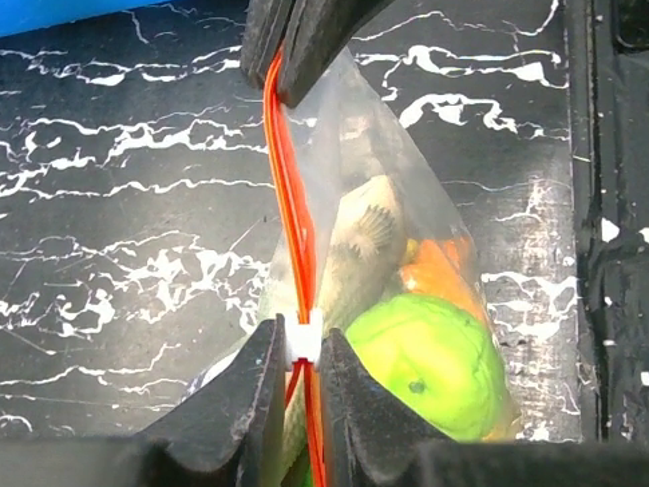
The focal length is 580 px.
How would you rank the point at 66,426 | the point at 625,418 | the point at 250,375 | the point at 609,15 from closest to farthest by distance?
the point at 250,375 → the point at 625,418 → the point at 66,426 → the point at 609,15

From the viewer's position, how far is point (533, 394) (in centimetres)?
35.2

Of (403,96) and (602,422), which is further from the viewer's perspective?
(403,96)

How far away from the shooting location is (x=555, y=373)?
1.161 ft

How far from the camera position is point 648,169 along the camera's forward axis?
38.1 centimetres

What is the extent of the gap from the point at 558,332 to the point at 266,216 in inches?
8.05

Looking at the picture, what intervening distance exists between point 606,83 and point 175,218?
311 mm

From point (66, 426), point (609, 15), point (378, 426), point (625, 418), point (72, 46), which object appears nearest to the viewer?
point (378, 426)

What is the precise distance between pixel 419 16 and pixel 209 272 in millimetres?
240

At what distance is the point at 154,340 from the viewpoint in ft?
1.282

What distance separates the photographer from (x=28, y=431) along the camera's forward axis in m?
0.385

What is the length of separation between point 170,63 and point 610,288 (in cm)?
35.1

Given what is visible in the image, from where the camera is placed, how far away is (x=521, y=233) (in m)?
0.379

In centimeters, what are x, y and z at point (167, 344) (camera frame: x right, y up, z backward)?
(-10.7, -6.9, -38.9)

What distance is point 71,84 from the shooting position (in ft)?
1.486

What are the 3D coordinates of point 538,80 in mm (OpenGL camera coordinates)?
(147, 112, -405)

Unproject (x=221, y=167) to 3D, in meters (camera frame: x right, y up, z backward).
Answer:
(-0.074, 0.054, -0.418)

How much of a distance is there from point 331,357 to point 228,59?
0.369 m

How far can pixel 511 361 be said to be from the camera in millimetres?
359

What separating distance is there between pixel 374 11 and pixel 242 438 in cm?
11.8

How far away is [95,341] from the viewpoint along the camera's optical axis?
39.6 centimetres

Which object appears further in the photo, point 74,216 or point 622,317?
point 74,216

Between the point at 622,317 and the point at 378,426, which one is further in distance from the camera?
the point at 622,317
